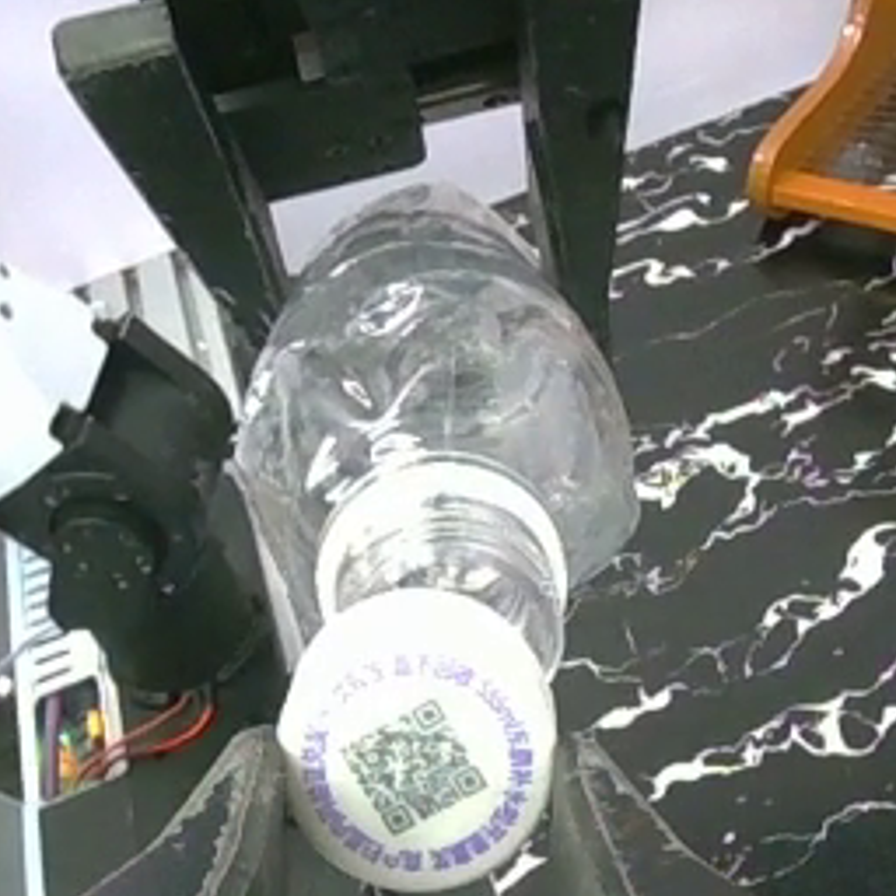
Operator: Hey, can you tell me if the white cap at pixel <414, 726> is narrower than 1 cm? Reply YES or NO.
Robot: NO
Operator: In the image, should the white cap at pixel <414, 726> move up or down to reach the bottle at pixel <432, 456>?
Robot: up
